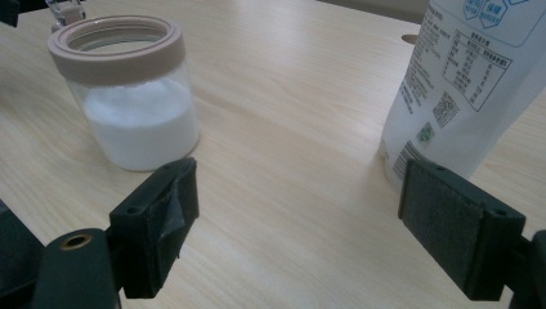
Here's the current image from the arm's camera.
The camera is separated from the point at column 44, row 291 by 4.8 centimeters.
A straight line from the point at column 393, row 67 to the jar located at column 129, row 97 would be 32.8 centimeters long.
In this image, the depth of the point at column 353, row 236 is roughly 18.6 centimeters.
Of the jar located at column 129, row 97 and the point at column 141, row 30, the more remote from the camera is the point at column 141, row 30.
Measured from the camera, the farther of the point at column 502, row 27 and the point at column 393, row 67 is the point at column 393, row 67.
Checking the point at column 44, row 70 against the point at column 134, row 206, the farther from the camera turns out to be the point at column 44, row 70.
